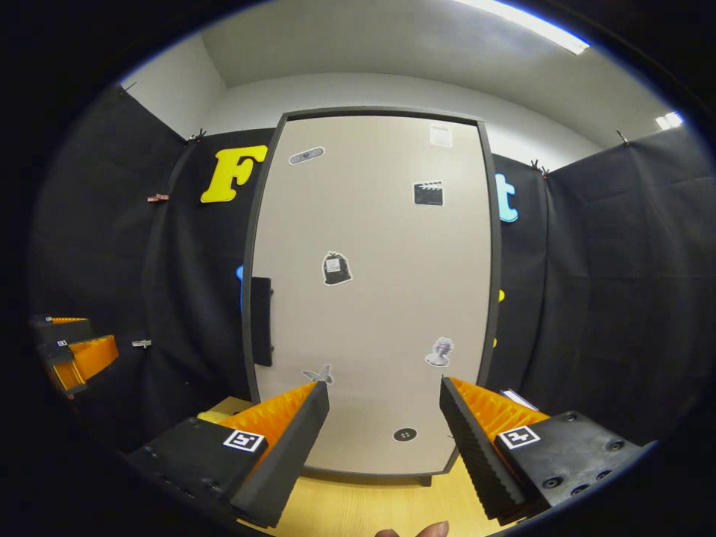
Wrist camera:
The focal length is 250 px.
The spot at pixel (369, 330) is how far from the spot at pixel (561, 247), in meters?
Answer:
1.043 m
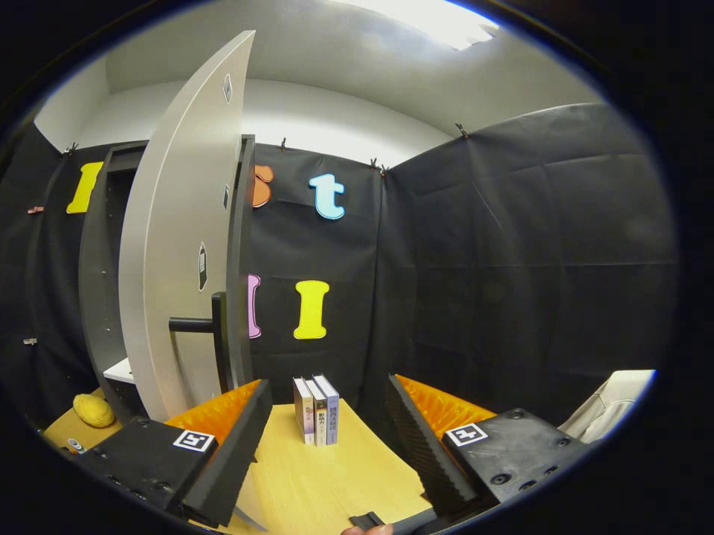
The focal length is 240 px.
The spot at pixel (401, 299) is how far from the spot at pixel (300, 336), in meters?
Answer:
0.506 m
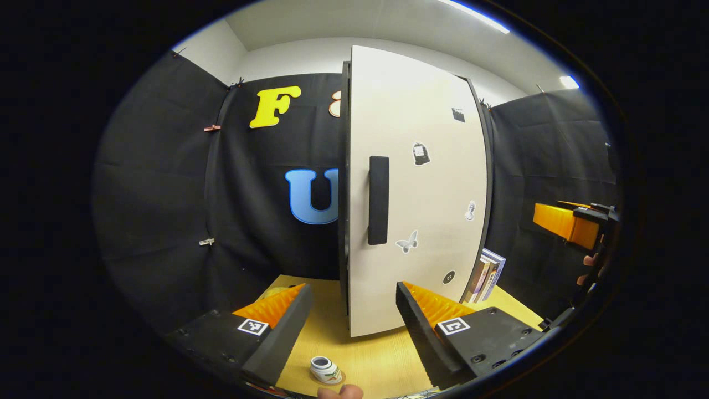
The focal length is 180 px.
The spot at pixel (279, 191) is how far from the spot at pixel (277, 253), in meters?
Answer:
0.404 m
